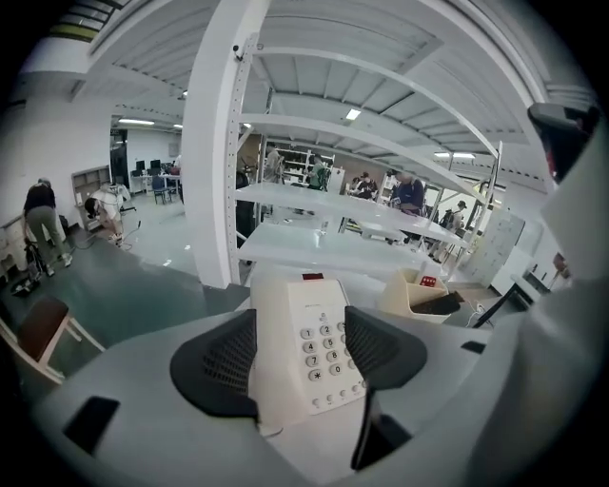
I'd like the distance from the camera to the telephone located at (319, 342). (Unit: inches) Digits only. -> 6.8
Please tell me the depth of point (183, 306) as seen from the camera. (Unit: inches) Digits only. -> 31.1
What's the depth of the handset located at (274, 323) in this frame in inches? Digits only. -> 6.9
Let me know the depth of point (363, 287). (Unit: inches) Digits only. -> 13.4
depth of point (320, 145)
(Unit: inches) Digits only. -> 44.9
As seen in the photo, which lies farther from the camera: point (356, 264) or point (269, 328)? -> point (356, 264)
In terms of distance to the camera, which is greater: point (253, 296) or point (267, 242)? -> point (267, 242)
